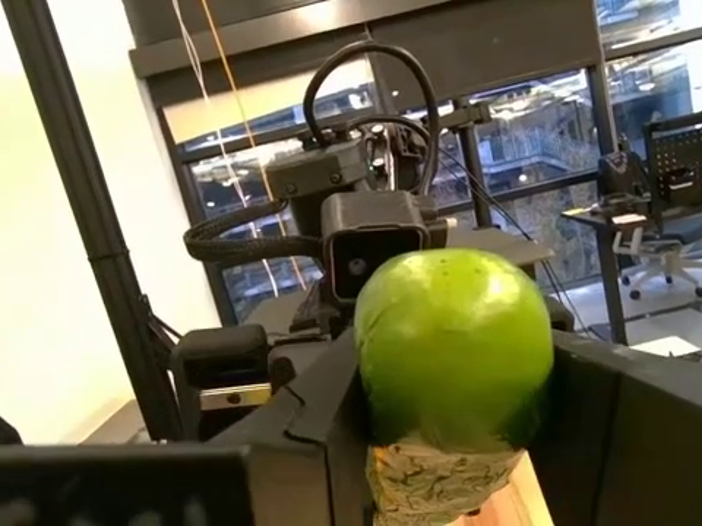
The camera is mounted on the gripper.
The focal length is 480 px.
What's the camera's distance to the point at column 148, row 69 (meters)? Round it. 3.42 m
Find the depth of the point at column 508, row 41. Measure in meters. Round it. 3.16 m
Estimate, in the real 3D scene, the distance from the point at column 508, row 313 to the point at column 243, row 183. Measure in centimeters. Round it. 372 cm
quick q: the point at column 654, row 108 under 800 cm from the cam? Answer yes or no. yes
